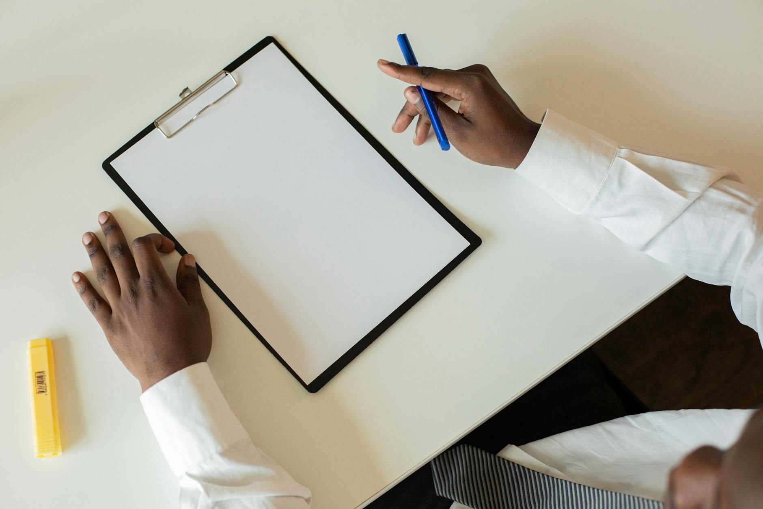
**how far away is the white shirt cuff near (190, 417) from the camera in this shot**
roughly 21.6 inches

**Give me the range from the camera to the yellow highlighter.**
roughly 22.4 inches

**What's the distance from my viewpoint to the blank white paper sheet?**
roughly 24.4 inches

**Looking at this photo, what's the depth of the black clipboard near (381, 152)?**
roughly 25.4 inches

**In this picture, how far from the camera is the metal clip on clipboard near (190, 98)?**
roughly 25.7 inches

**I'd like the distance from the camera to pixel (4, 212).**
roughly 24.6 inches

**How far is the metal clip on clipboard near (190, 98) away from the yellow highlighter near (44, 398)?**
roughly 13.2 inches

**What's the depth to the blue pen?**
roughly 24.6 inches

